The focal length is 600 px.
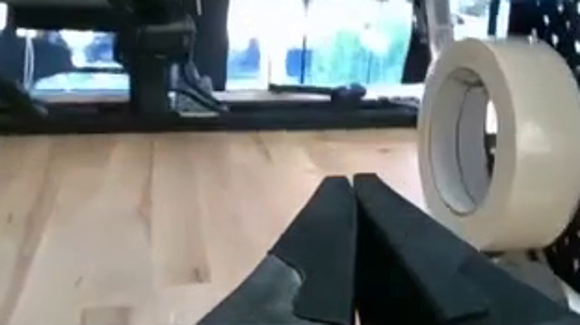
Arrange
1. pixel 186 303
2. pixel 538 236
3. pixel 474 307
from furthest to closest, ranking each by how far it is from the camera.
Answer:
pixel 186 303
pixel 538 236
pixel 474 307

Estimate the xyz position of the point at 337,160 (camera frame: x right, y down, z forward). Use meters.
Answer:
(0.055, -0.004, 0.697)

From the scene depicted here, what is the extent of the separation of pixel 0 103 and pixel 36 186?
175mm

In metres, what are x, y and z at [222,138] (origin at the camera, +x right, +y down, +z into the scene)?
(-0.084, -0.031, 0.747)

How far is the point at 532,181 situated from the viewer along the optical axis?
10.69 inches

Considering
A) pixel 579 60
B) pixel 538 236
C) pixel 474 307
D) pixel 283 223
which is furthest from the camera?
pixel 283 223

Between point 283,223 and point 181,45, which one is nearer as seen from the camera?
point 283,223

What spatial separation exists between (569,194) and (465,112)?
0.307 ft

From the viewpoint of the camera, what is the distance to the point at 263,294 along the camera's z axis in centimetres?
6.6

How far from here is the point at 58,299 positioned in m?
0.424

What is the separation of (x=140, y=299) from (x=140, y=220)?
4.77 inches

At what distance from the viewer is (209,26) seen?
3.612ft

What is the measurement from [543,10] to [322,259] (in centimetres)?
36.0

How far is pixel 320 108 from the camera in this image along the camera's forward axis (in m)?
0.840

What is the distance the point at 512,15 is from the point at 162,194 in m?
0.360

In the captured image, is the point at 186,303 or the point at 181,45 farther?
the point at 181,45

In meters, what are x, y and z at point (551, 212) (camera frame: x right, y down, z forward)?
(0.120, 0.023, 0.278)

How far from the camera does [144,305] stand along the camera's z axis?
425 mm

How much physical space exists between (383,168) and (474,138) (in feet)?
1.065

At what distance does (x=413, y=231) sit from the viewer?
0.081 m

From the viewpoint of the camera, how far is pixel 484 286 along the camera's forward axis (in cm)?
6.7

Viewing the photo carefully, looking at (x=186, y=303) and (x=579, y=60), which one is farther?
(x=186, y=303)

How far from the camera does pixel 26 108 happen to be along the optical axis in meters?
0.717
